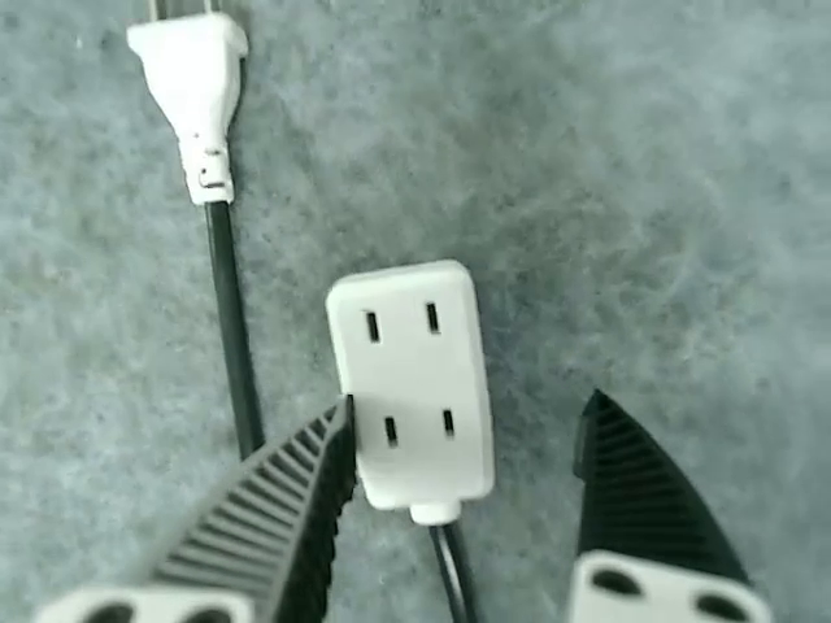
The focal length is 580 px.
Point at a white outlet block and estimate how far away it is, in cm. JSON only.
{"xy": [409, 384], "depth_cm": 12.3}
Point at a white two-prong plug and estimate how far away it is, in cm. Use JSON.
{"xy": [188, 77], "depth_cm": 13.0}
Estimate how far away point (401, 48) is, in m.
0.139
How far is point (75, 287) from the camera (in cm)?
14.4
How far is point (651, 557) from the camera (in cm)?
7.9
